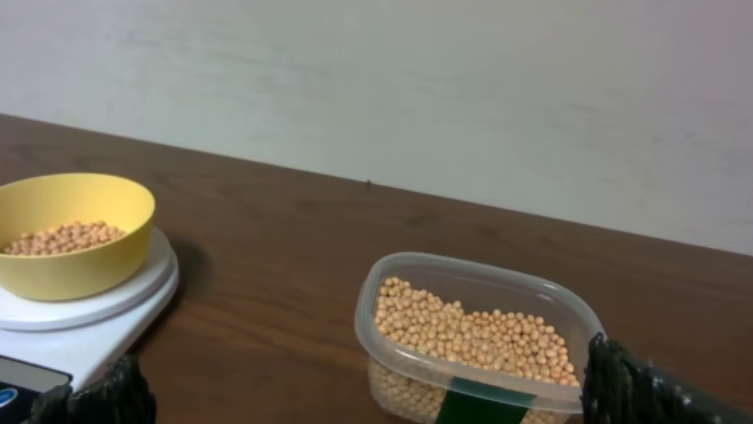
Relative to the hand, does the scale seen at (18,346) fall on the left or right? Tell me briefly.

Should be left.

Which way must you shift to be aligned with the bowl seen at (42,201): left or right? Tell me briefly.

Left, as far as I can tell.

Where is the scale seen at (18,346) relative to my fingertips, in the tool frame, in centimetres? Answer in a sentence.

The gripper should go 21.4 cm left, 10.4 cm down and 14.7 cm forward.

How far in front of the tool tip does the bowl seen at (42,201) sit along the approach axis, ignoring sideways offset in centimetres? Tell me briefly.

24.5 cm.

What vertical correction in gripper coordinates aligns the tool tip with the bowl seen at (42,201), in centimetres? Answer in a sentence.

For the arm to point straight at the bowl seen at (42,201), its up/down shift in the gripper frame is 4.2 cm down.

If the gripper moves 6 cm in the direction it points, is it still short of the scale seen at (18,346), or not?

yes

